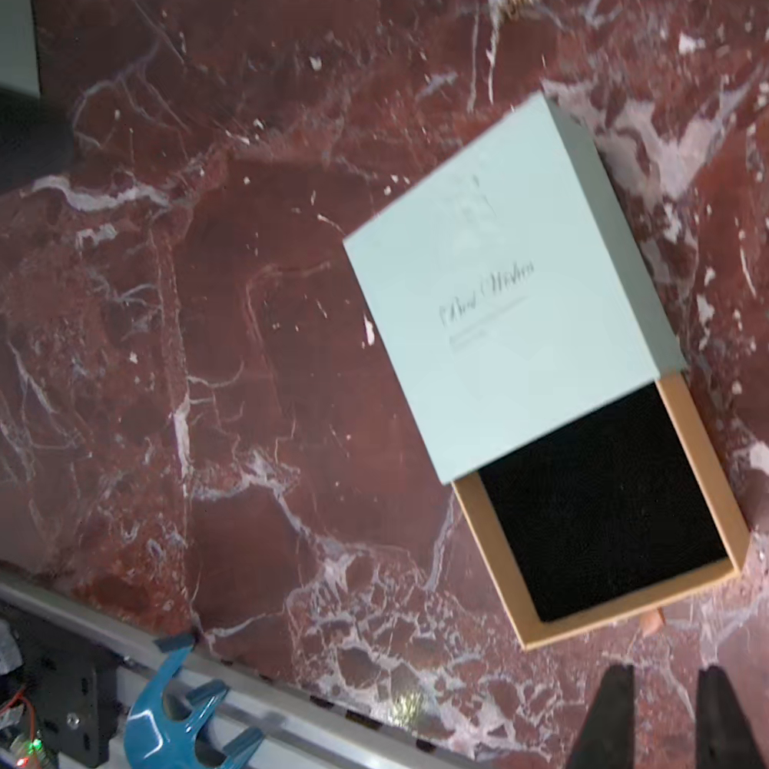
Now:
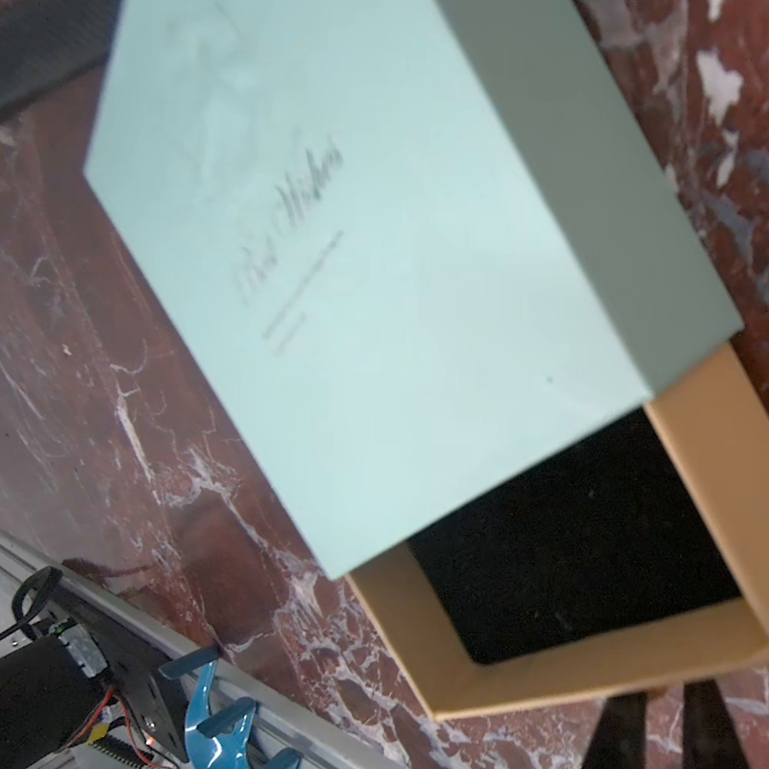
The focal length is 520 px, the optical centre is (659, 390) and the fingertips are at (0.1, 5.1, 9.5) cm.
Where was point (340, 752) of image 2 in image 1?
[315, 724]
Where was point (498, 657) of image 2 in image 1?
[561, 612]
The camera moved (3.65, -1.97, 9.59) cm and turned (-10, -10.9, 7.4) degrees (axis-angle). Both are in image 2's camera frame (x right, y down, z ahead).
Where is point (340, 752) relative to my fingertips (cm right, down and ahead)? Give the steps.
In image 1: (315, 724)
Lens distortion: small
With the camera's turn undone = (315, 724) rotated by (10, 10.9, -7.4) degrees = (496, 614)
Parallax in x = 496 - 340 = 156 px
Pixels from centre = 496 - 659 = -163 px
Depth = (focal length * move right - pixels from centre * move ahead) / parallax = (520 * 3.65 - (-163) * 9.59) / 156 = (1898 - (-1563.17)) / 156 = 3461.17 / 156 = 22.2 cm
Right of the camera: about -13.7 cm
Down from the camera: about 14.5 cm
From the fingertips = (right, down, depth) - fingertips = (-13.7, 14.5, 22.2) - (0.1, 5.1, 9.5) = (-13.8, 9.4, 12.7) cm
Is that point where the fingertips would close? no
